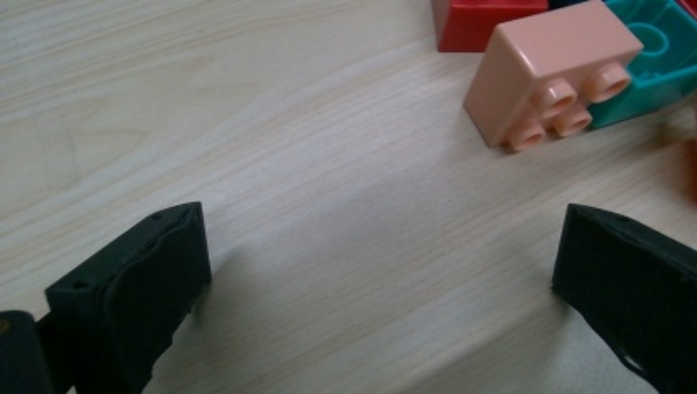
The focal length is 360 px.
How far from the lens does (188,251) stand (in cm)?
7.6

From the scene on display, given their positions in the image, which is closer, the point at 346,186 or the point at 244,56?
the point at 346,186

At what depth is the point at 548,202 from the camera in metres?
0.11

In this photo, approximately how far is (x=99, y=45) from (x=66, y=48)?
1.2cm

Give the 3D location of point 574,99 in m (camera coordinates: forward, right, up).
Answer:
(0.090, 0.058, 0.025)

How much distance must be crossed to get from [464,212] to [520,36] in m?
0.05

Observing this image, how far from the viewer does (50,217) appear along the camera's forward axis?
0.11 m

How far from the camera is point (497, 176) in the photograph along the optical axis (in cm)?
11.0

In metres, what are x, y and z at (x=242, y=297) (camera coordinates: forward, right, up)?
(0.097, -0.029, -0.027)

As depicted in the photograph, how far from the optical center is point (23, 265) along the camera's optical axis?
0.10 metres

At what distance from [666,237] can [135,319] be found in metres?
0.10

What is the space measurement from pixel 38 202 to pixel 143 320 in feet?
0.26

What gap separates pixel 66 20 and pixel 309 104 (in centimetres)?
10.8

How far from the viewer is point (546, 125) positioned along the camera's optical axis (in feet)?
0.36

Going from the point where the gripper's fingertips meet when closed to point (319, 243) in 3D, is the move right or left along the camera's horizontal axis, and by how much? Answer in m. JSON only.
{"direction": "left", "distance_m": 0.018}

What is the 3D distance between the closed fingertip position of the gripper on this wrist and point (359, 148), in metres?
0.02

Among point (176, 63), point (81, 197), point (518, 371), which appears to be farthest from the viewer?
point (176, 63)

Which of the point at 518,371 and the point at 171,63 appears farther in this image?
the point at 171,63

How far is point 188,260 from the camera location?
0.250 feet

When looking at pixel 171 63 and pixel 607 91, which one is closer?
pixel 607 91

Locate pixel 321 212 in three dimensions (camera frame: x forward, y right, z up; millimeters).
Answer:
(106, -8, -5)

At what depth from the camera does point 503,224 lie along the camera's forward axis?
0.341 ft

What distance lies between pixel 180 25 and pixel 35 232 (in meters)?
0.09

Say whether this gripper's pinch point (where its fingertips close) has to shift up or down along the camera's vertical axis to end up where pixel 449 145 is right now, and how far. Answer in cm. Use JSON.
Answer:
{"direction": "up", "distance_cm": 2.4}

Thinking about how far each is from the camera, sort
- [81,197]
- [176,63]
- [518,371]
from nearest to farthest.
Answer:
1. [518,371]
2. [81,197]
3. [176,63]

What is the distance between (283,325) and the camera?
94mm

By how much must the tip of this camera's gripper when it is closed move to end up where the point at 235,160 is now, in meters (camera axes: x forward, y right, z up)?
(0.001, -0.046, 0.019)
